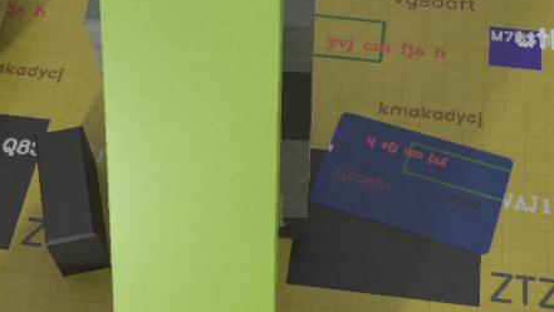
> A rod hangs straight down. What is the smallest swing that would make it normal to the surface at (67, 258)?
~90°.
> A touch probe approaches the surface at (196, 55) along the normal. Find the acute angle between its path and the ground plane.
~41°.
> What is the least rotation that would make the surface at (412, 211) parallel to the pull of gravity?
~90°.
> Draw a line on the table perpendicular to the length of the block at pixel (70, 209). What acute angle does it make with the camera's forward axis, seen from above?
~77°.
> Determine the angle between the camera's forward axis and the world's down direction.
~33°.
